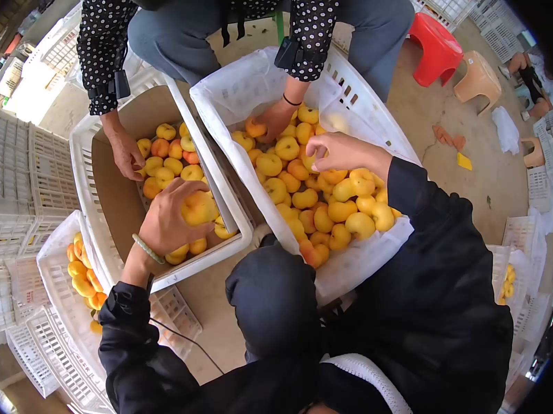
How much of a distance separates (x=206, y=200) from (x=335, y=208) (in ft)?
1.143

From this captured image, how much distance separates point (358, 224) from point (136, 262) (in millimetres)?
442

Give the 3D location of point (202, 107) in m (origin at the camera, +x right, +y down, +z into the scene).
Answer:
(-0.142, -0.198, 0.366)

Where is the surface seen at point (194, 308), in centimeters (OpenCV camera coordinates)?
(-28.3, 35.9, 64.2)

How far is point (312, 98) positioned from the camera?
2.052 ft

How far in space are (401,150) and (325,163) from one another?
0.222 metres

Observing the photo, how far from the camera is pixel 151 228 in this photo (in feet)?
0.784

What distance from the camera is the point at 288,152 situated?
0.600 m

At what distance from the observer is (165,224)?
0.809 ft

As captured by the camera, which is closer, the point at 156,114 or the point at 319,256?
the point at 319,256

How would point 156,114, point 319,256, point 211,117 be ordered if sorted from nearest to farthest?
point 211,117, point 319,256, point 156,114

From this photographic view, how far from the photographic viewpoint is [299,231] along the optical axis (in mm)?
506

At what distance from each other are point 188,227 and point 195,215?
0.95 inches

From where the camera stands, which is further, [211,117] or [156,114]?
[156,114]

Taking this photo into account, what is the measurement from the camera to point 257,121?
0.551 meters

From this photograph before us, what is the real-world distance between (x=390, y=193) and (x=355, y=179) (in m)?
0.222

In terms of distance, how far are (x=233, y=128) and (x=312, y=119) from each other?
24.1 cm

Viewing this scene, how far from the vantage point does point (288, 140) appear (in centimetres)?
59.5

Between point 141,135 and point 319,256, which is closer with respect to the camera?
point 319,256

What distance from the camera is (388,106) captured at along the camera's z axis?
2.361 feet

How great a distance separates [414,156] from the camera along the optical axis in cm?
37.6

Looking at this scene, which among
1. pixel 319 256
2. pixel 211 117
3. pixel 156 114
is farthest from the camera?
pixel 156 114

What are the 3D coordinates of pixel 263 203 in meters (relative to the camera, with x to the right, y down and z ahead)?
(-0.023, -0.006, 0.366)
